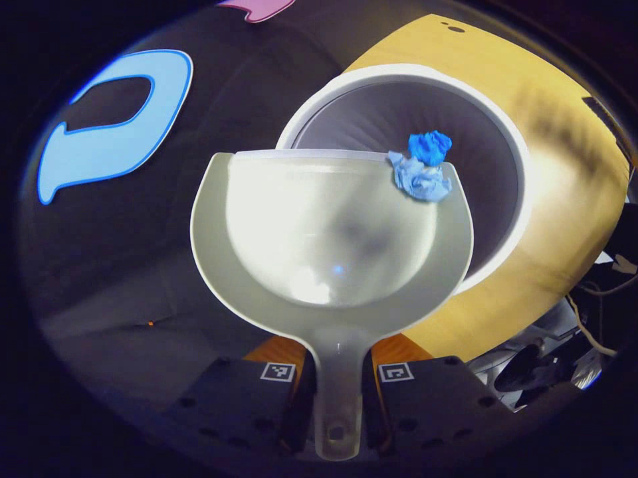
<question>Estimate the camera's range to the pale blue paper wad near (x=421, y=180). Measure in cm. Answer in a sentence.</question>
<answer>The pale blue paper wad near (x=421, y=180) sits about 13.9 centimetres away.</answer>
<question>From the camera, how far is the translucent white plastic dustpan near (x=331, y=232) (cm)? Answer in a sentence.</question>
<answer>That's 15.1 centimetres.</answer>
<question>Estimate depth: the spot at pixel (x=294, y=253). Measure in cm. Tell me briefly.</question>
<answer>15.1 centimetres from the camera.</answer>
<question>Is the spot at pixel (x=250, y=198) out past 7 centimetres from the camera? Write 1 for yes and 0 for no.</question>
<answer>1</answer>
